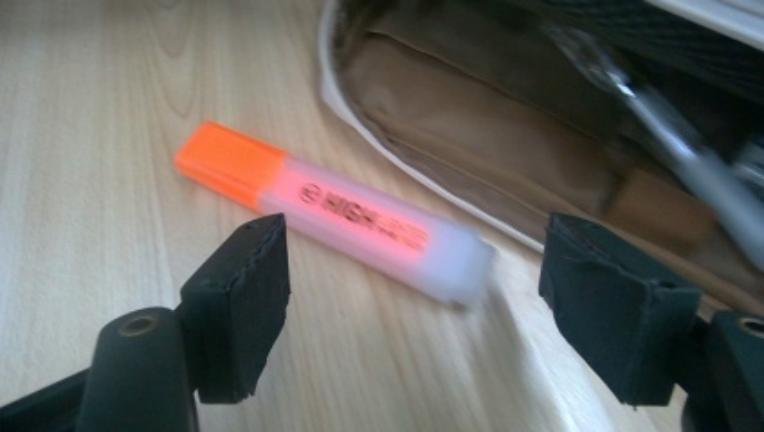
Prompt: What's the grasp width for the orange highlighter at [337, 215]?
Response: 2.2 centimeters

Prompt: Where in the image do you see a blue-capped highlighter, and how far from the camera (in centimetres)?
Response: no blue-capped highlighter in this image

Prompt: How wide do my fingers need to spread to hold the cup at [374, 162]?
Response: cup not found

